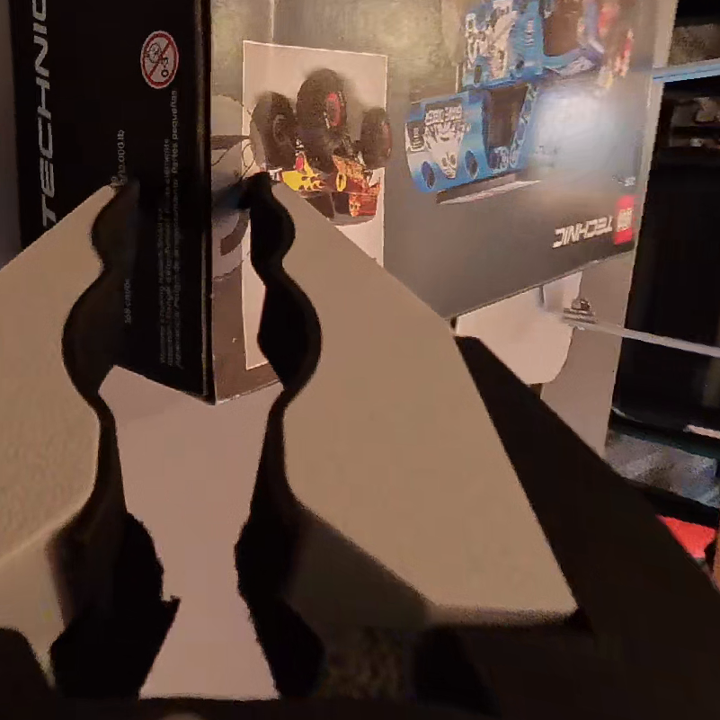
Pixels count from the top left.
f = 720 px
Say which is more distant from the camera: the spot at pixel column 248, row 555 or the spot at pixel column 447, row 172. the spot at pixel column 248, row 555
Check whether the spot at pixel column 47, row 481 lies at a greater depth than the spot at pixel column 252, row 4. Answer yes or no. no
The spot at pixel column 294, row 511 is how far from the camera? 74mm
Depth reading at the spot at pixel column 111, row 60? 137mm
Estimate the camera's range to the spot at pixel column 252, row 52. 133mm
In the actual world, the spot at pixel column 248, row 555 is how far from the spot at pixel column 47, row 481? 222mm
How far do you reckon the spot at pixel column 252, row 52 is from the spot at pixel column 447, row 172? 80mm
